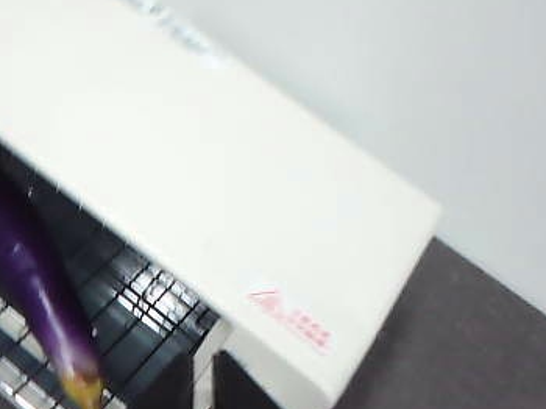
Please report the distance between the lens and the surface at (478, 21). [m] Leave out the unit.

0.717

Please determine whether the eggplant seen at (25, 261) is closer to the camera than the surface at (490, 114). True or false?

True.

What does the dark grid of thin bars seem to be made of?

It seems to be made of metal wire.

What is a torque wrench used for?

It is used to tighten a bolt or nut to a set amount of torque.

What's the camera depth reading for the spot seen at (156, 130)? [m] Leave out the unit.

0.434

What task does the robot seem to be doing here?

It seems to be picking up or placing a vegetable on a wire rack.

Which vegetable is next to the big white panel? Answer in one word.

Eggplant

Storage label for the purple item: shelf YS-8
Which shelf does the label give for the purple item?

Shelf YS-8

